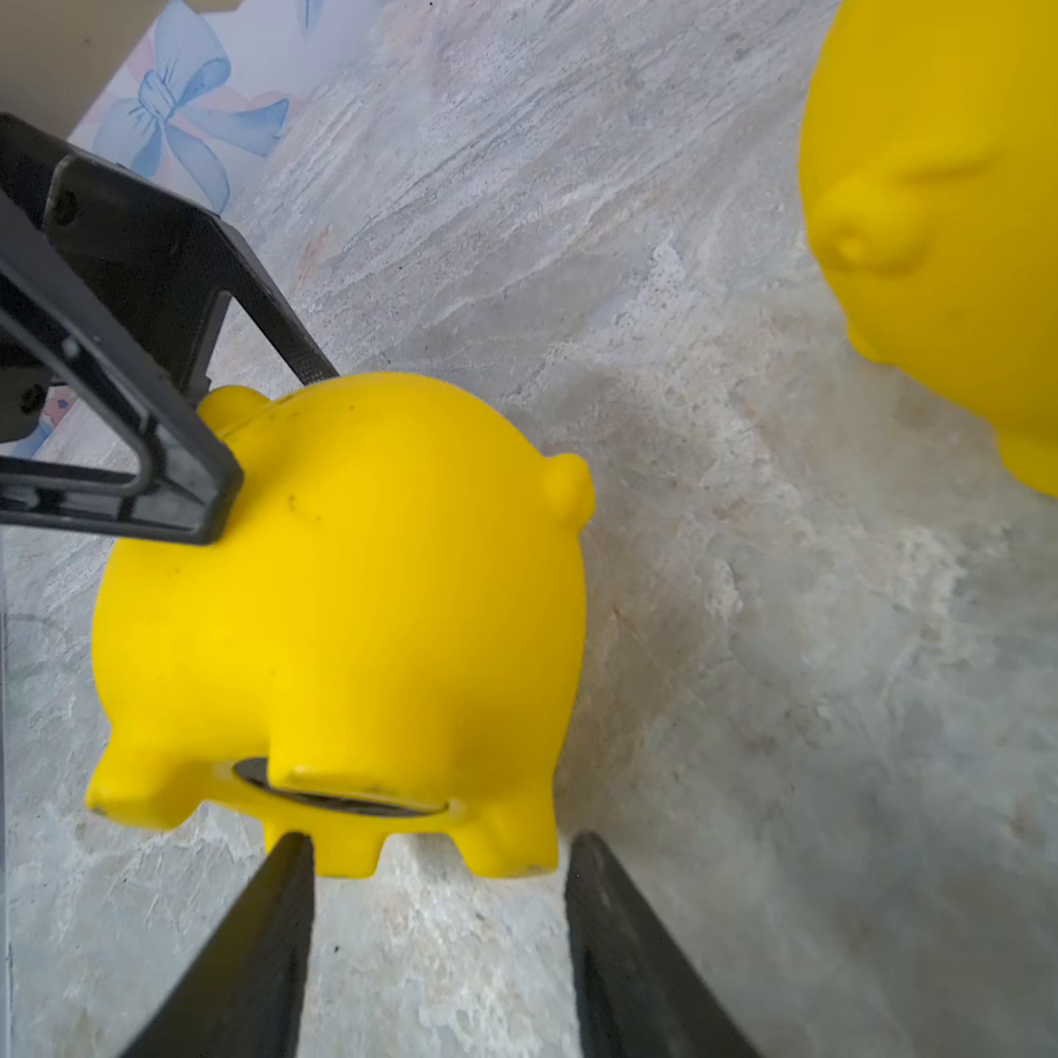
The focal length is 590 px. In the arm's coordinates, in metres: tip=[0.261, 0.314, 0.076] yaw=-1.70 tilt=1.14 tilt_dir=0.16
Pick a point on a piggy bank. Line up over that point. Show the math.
Piggy bank: pixel (338, 666)
Spot straight below the gripper: (520, 882)
Gap right in the image: about -0.004 m
Gap up in the image: about 0.024 m
Image right, in the arm's axes = (cos(yaw), sin(yaw)) = (cos(-1.70), sin(-1.70)) = (-0.129, -0.992)
Image up, in the arm's axes = (-sin(yaw), cos(yaw)) = (0.992, -0.129)
Move = gap right * image right + gap up * image up = -0.004 * (-0.129, -0.992) + 0.024 * (0.992, -0.129) = (0.024, 0.001) m
Target = tip + move = (0.261, 0.314) + (0.024, 0.001) = (0.285, 0.315) m
Length of the move = sqrt(0.024^2 + 0.001^2) = 0.024 m
Lined up already (within 0.02 m)? 0.024 >= 0.02, so no
